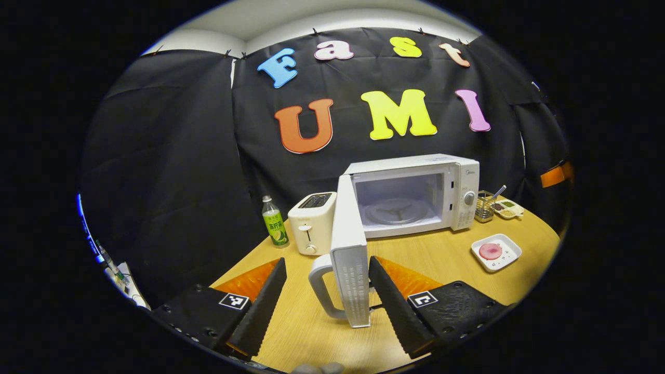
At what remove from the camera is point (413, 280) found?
9.1 cm

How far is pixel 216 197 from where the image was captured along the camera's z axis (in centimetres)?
66.6

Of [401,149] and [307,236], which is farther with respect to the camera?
[401,149]

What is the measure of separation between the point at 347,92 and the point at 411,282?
0.874 m

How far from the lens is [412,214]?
525 millimetres

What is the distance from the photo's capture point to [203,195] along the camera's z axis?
609 millimetres

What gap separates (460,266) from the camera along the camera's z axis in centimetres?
27.0

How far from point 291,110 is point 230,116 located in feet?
1.137

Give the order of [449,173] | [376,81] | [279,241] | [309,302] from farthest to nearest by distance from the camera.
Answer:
[376,81], [279,241], [449,173], [309,302]

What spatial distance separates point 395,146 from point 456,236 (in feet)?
1.780

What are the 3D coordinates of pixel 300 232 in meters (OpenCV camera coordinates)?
(-0.089, 0.135, 0.438)

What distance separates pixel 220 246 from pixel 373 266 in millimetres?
844

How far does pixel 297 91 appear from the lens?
0.709 m

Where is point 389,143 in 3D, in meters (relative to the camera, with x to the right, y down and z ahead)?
(0.281, -0.259, 0.746)

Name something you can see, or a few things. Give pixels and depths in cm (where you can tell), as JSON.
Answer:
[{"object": "round glass turntable", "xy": [398, 212]}, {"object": "green-labelled bottle", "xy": [274, 222], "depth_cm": 49.0}, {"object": "cream toaster", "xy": [312, 222], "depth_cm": 42.6}, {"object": "counter", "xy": [441, 265], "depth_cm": 30.4}, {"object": "microwave door", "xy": [349, 259], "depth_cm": 10.3}]

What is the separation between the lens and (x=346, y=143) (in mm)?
765

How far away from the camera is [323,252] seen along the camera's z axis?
0.451m

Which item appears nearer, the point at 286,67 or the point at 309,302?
the point at 309,302
